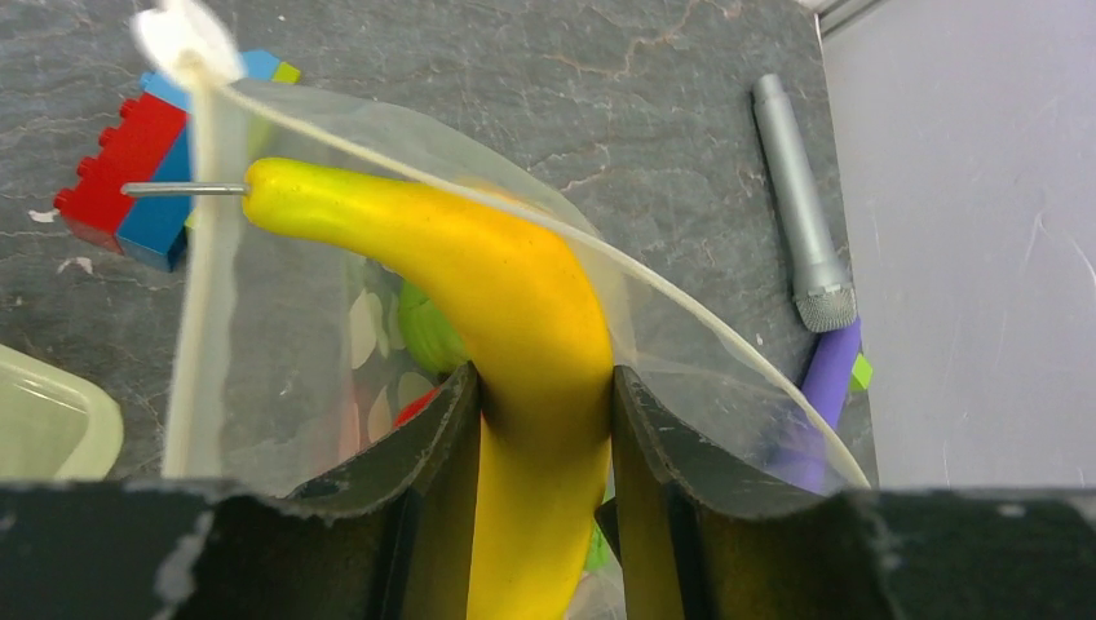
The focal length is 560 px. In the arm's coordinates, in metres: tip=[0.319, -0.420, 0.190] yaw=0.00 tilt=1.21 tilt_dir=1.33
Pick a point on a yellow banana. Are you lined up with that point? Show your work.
Yellow banana: pixel (493, 265)
Spot straight below the gripper: (549, 381)
Offset right in the picture ≈ -0.023 m
Offset up in the picture ≈ 0.026 m
Picture right, in the arm's axes = (cos(yaw), sin(yaw)) = (cos(0.00), sin(0.00)) = (1.000, 0.000)
Picture up, in the arm's axes = (-sin(yaw), cos(yaw)) = (0.000, 1.000)
Move = offset right × picture right + offset up × picture up = -0.023 × (1.000, 0.000) + 0.026 × (0.000, 1.000) = (-0.023, 0.026) m
Goal = tip + move = (0.319, -0.420) + (-0.023, 0.026) = (0.296, -0.394) m
Length of the move = √((-0.023)² + 0.026²) = 0.035 m
Lined up (within 0.02 m)? 0.035 ≥ 0.02, so no
